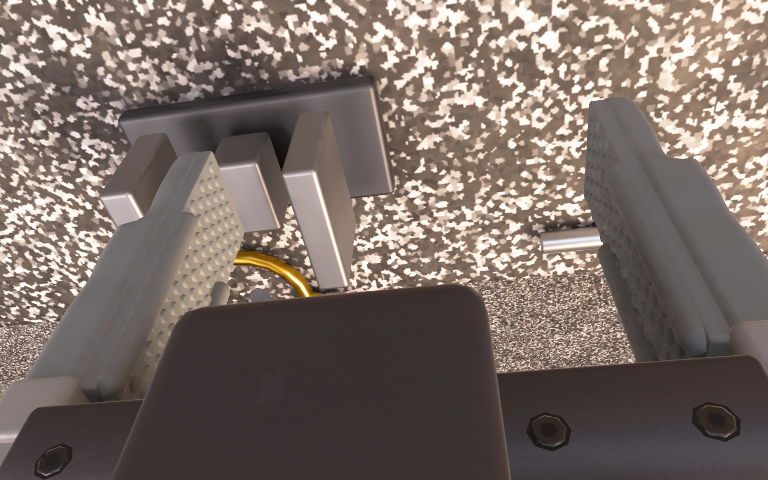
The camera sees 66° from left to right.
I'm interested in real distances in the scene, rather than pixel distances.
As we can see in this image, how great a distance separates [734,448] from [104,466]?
0.072 meters

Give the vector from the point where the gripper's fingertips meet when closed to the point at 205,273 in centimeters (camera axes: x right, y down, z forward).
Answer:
(-4.7, 2.6, -1.6)

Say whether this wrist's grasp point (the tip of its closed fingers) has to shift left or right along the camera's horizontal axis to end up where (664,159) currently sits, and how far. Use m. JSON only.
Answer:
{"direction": "right", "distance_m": 0.051}

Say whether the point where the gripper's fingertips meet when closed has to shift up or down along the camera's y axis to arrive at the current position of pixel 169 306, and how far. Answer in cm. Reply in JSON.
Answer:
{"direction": "down", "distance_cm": 3.2}

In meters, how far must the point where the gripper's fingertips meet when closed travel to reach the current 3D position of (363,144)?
0.210

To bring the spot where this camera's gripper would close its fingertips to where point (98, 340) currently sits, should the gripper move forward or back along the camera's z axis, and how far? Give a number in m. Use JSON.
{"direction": "back", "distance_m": 0.052}

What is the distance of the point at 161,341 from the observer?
0.118 meters

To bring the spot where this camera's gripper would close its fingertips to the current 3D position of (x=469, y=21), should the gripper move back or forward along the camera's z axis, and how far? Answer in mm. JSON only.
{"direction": "forward", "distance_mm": 169}

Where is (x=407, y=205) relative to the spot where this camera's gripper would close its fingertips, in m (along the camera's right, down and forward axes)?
(0.012, -0.006, 0.253)

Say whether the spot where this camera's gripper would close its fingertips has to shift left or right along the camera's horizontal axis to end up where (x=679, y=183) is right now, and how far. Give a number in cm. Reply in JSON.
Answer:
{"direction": "right", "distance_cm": 5.1}

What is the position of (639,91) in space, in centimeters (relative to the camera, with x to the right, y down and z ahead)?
(15.1, -8.8, 35.0)

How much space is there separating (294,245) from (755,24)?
317 mm

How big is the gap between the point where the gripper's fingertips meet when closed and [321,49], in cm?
20.8

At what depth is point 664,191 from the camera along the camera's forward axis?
4.32 inches

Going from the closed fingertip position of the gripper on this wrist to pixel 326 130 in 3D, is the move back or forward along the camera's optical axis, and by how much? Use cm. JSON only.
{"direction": "forward", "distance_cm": 15.2}

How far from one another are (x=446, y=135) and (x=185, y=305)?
0.885 feet

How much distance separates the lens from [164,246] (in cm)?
12.5

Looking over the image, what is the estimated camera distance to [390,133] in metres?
0.374

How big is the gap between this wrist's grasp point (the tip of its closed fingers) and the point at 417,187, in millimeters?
244

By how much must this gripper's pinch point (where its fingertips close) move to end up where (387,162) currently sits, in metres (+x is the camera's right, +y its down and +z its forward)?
(-0.002, -0.031, 0.215)
